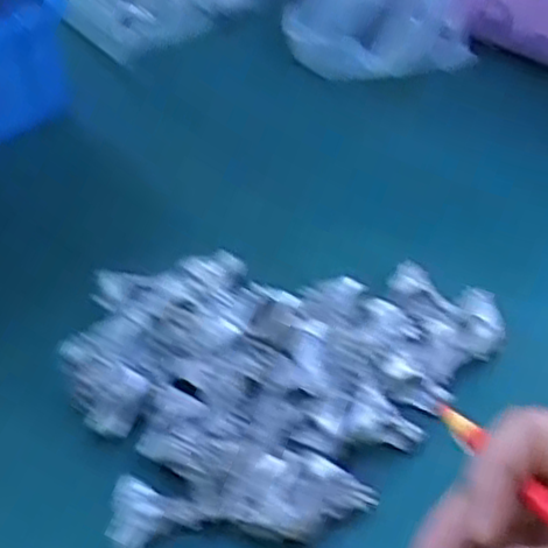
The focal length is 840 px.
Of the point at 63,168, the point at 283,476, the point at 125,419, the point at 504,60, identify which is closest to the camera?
the point at 283,476

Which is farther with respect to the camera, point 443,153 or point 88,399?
point 443,153

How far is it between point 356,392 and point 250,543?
3.58 inches

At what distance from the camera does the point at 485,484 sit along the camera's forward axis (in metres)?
0.265

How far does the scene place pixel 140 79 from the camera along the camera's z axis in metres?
0.584

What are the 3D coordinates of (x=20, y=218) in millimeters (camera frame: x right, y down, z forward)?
(-161, -35, 542)

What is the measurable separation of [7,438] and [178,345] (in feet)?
0.355

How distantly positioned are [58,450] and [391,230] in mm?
261

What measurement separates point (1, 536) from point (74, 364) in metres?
0.086

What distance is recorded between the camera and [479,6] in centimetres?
58.0

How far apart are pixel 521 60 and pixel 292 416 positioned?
1.139 ft

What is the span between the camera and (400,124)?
577 millimetres

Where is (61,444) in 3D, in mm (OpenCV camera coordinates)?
(-108, 87, 431)

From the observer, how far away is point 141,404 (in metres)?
0.412

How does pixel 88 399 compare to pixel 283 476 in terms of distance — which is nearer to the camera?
pixel 283 476

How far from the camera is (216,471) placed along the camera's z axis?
379mm

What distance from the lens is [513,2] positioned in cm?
56.1

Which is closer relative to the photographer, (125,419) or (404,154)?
(125,419)

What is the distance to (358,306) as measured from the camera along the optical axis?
449 mm

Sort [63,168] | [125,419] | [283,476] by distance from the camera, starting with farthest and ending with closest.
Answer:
[63,168] > [125,419] > [283,476]

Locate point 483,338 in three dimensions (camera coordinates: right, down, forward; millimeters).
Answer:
(112, 35, 445)

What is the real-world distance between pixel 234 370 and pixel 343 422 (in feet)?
0.198

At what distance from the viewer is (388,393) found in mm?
422
